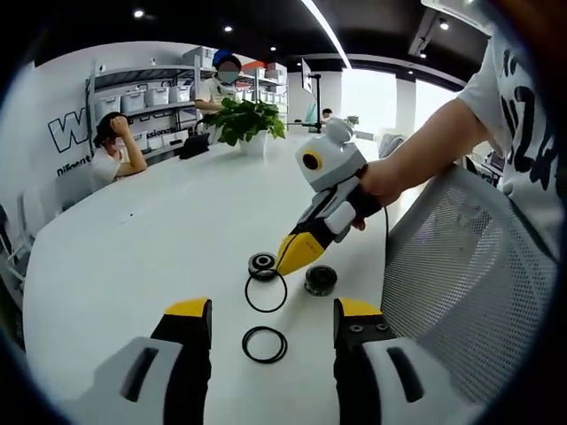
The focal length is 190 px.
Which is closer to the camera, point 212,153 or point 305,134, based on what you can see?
point 212,153

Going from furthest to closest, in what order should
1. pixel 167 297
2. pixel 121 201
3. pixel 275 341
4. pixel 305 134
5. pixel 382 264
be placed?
pixel 305 134 > pixel 121 201 > pixel 382 264 > pixel 167 297 > pixel 275 341

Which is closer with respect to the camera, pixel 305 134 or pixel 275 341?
pixel 275 341

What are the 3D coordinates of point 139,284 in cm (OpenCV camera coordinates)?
(-22.3, 10.7, 21.9)

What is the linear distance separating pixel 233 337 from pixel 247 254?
14.0 cm

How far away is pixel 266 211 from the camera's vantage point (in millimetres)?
408

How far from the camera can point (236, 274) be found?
10.05 inches

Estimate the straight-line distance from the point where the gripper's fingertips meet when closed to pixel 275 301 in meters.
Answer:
0.111

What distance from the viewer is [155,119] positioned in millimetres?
2006

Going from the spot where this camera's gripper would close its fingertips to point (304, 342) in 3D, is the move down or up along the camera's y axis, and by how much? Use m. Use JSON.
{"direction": "down", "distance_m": 0.076}

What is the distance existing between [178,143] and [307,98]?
4.070 m

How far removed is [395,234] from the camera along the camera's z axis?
31.2 centimetres

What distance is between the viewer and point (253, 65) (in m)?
3.292

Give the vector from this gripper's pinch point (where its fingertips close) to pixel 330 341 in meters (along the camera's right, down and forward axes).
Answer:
(0.049, 0.077, 0.051)

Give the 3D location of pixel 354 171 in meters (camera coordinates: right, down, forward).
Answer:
(0.084, -0.052, 0.199)

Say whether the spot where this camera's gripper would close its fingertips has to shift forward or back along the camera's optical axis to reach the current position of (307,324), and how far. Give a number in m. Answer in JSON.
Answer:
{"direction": "forward", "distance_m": 0.072}

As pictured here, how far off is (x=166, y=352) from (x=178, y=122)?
311.8cm

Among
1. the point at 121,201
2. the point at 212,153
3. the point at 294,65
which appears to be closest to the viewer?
the point at 121,201

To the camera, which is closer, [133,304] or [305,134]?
[133,304]

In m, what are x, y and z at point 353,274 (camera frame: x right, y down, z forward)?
(0.105, 0.084, 0.251)

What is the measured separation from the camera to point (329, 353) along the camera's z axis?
154mm

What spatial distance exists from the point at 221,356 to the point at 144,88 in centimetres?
302.4

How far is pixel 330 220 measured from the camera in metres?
0.176

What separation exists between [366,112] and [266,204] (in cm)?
529.5

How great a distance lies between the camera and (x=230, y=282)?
0.242m

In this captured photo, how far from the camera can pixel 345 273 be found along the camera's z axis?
0.833 ft

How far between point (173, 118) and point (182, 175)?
8.052ft
